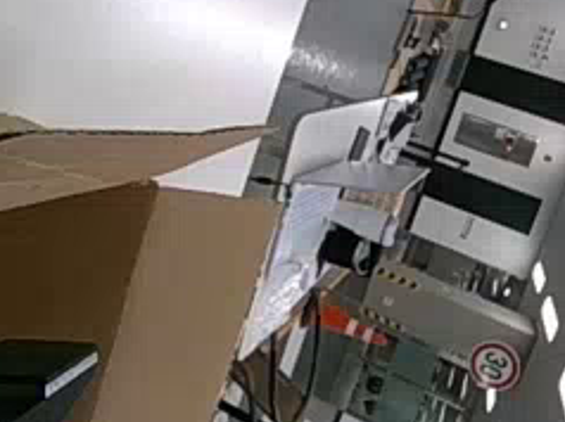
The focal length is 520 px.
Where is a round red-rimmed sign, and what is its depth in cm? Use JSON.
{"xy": [494, 356], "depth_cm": 467.8}
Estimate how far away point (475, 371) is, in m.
4.738
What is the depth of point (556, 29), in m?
10.064
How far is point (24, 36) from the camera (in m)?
0.295
